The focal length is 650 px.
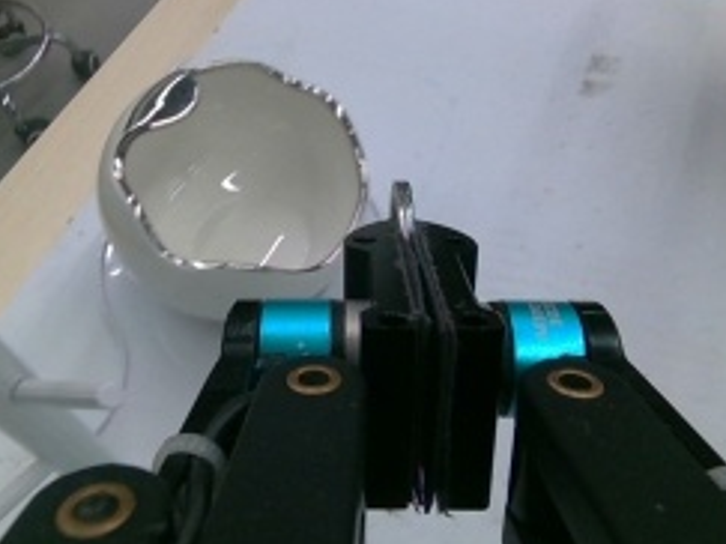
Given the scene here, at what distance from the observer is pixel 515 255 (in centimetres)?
39.8

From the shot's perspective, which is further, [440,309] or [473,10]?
[473,10]

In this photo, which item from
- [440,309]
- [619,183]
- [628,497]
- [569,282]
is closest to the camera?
[628,497]

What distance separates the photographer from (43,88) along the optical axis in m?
1.364

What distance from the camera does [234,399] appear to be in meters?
0.081

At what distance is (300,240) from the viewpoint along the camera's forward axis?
38.2 centimetres

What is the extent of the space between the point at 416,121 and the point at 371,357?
1.284 feet

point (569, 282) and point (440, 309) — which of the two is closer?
point (440, 309)

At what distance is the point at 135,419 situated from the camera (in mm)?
324

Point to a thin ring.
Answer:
[401, 204]

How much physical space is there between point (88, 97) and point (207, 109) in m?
0.209

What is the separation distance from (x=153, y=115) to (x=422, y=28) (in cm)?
28.9

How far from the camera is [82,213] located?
405 mm

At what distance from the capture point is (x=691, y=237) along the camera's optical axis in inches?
16.05

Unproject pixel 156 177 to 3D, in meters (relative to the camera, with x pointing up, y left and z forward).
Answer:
(0.048, 0.106, 0.328)

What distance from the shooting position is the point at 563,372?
2.98 inches

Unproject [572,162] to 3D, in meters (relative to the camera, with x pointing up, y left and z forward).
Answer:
(0.074, -0.140, 0.439)

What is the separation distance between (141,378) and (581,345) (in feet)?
0.955
